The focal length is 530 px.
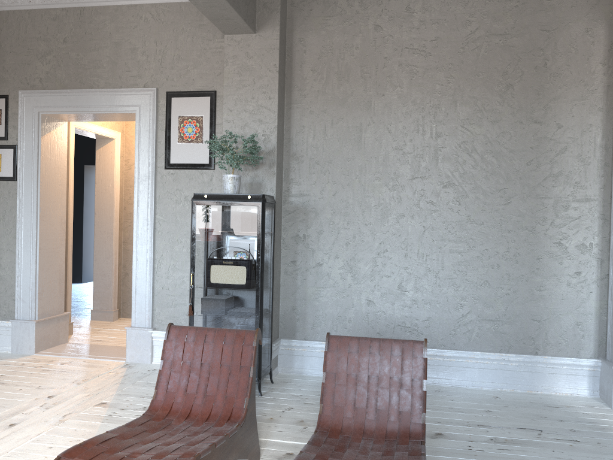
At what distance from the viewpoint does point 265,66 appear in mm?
4256

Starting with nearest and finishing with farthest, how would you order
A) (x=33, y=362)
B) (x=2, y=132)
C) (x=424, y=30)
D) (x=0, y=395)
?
(x=0, y=395), (x=424, y=30), (x=33, y=362), (x=2, y=132)

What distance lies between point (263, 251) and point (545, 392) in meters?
2.41

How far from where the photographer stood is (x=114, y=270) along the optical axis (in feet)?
21.1

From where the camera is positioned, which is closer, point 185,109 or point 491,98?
point 491,98

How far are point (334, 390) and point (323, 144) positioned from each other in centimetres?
235

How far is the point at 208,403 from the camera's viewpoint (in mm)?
2618

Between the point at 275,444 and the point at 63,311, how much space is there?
3.20 meters

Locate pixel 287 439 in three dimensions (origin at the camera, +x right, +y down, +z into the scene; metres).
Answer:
(-0.24, 1.22, 3.10)

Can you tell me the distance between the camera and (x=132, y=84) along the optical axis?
4672 millimetres

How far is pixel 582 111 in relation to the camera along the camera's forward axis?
4039mm

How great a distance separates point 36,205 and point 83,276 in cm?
563

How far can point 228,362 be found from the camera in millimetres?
2692

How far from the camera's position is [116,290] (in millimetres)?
6489

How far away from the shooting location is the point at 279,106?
168 inches

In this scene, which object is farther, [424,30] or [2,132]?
[2,132]

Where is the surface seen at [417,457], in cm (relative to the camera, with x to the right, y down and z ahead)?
(36, 92, 214)

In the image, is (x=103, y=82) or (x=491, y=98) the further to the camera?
(x=103, y=82)

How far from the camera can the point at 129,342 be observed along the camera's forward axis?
15.3 ft

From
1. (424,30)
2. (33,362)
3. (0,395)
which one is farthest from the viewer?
(33,362)

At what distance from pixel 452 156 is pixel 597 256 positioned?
52.4 inches

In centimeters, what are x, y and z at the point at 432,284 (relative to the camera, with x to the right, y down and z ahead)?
(83, 44, 425)

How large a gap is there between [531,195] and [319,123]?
1784mm
